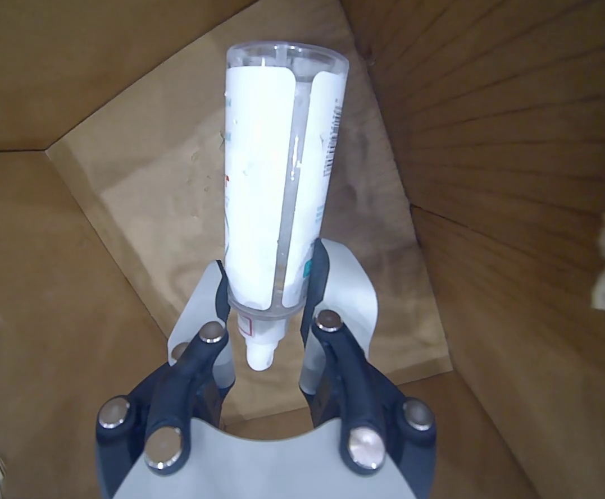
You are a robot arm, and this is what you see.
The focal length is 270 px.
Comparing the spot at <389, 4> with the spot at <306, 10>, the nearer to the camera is the spot at <389, 4>.
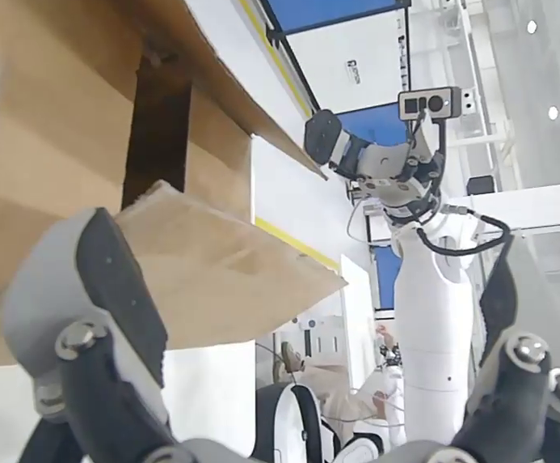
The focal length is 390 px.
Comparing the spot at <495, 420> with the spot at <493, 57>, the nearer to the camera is the spot at <495, 420>.
